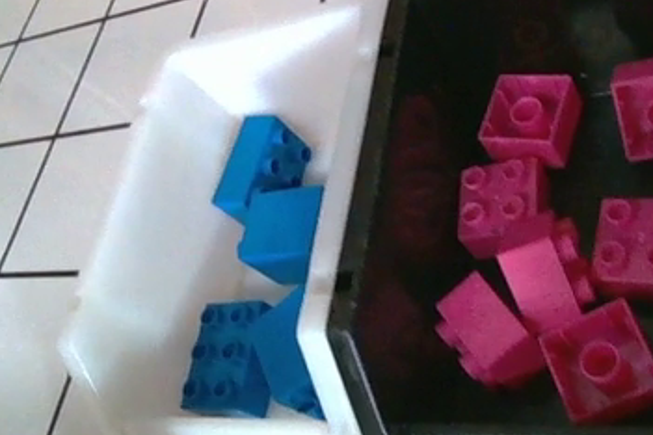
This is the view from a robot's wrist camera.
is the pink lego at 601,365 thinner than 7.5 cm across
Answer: Yes.
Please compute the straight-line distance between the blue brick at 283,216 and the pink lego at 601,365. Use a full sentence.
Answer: The real-world distance between the blue brick at 283,216 and the pink lego at 601,365 is approximately 15 cm.
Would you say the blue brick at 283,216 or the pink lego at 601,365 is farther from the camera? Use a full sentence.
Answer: Comparing the pink lego at 601,365 and the blue brick at 283,216, the more distant object is the blue brick.
